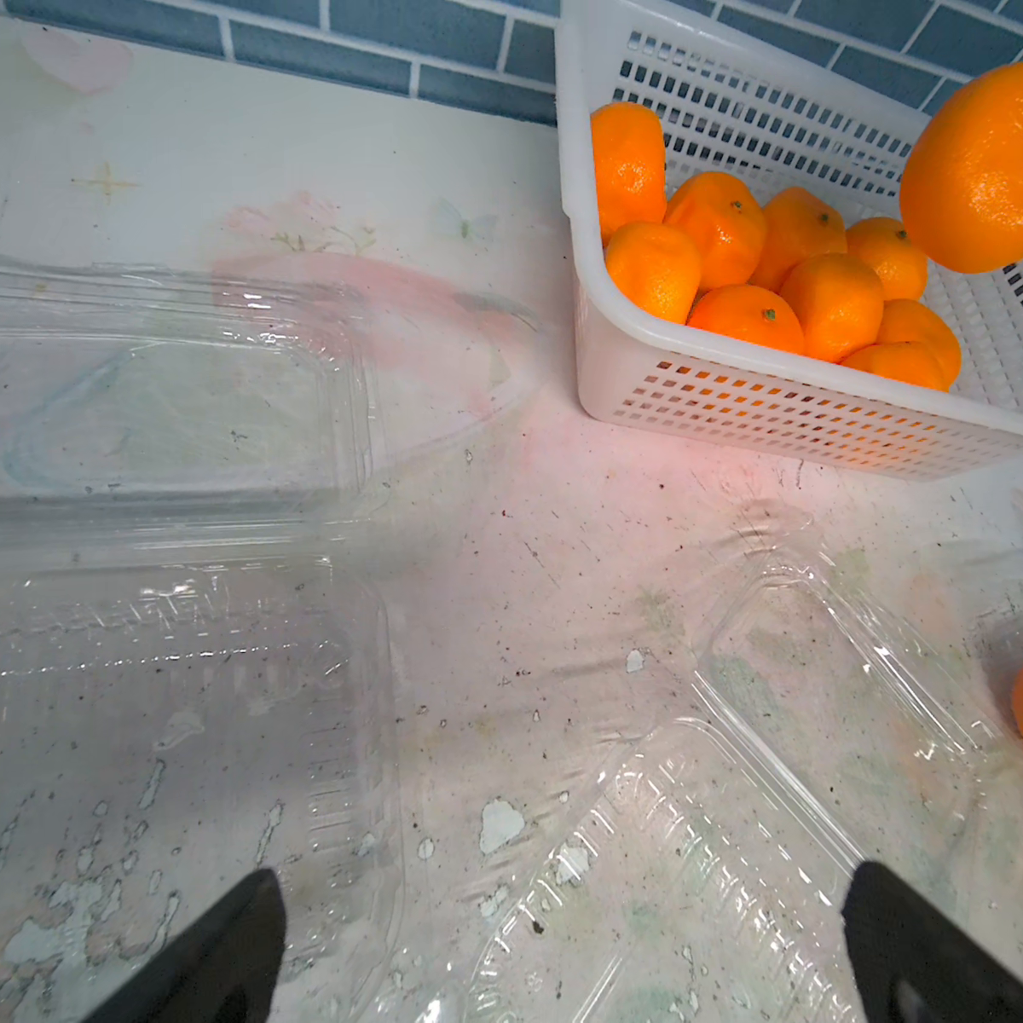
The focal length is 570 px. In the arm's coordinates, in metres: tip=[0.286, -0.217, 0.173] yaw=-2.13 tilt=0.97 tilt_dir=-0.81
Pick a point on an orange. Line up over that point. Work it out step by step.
Orange: at (990, 197)
Going straight down, the gripper lands at: (429, 857)
Gap right in the picture ≈ 0.185 m
Gap up in the picture ≈ 0.232 m
Picture right, in the arm's axes = (cos(yaw), sin(yaw)) = (cos(-2.13), sin(-2.13)) = (-0.531, -0.848)
Picture up, in the arm's axes = (-sin(yaw), cos(yaw)) = (0.848, -0.531)
Move = gap right · picture right + gap up · picture up = 0.185 · (-0.531, -0.848) + 0.232 · (0.848, -0.531) = (0.099, -0.280) m
New position = tip + move = (0.286, -0.217) + (0.099, -0.280) = (0.385, -0.497) m
Length of the move = √(0.099² + (-0.280)²) = 0.297 m
Lined up before moving (within 0.02 m)? 0.297 ≥ 0.02, so no
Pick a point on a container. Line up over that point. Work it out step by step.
Container: at (81, 648)
Going straight down, the gripper lands at: (429, 857)
Gap right in the picture ≈ -0.141 m
Gap up in the picture ≈ 0.070 m
Picture right, in the arm's axes = (cos(yaw), sin(yaw)) = (cos(-2.13), sin(-2.13)) = (-0.531, -0.848)
Picture up, in the arm's axes = (-sin(yaw), cos(yaw)) = (0.848, -0.531)
Move = gap right · picture right + gap up · picture up = -0.141 · (-0.531, -0.848) + 0.070 · (0.848, -0.531) = (0.134, 0.082) m
New position = tip + move = (0.286, -0.217) + (0.134, 0.082) = (0.420, -0.135) m
Length of the move = √(0.134² + 0.082²) = 0.157 m
Lined up before moving (within 0.02 m)? 0.157 ≥ 0.02, so no
